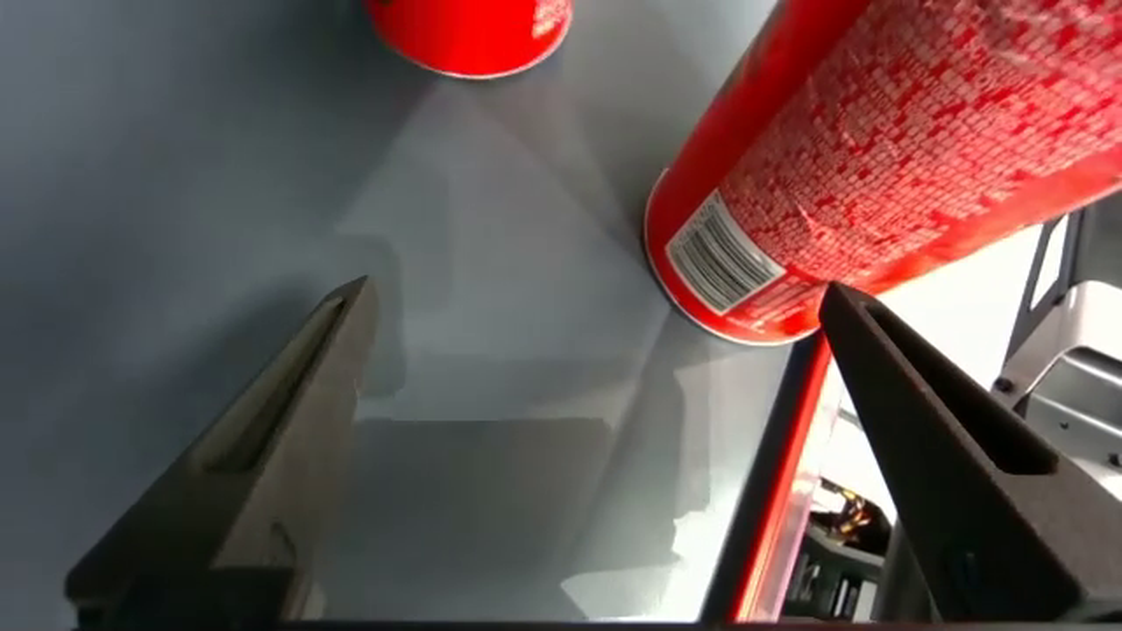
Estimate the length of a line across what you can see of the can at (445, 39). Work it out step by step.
Actual span ≈ 5.4 cm
Opposite edges: (383, 39), (561, 39)
Span in pixels = 561 - 383 = 178 px
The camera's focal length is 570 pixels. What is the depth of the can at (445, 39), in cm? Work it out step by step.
Distance = focal length * actual span / span in pixels = 570 * 5.4 / 178 = 17.3 cm
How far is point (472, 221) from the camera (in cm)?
16.6
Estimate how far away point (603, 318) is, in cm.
16.3
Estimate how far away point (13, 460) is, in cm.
13.3
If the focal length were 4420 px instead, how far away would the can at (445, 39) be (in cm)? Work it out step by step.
Distance = focal length * actual span / span in pixels = 4420 * 5.4 / 178 = 134.1 cm
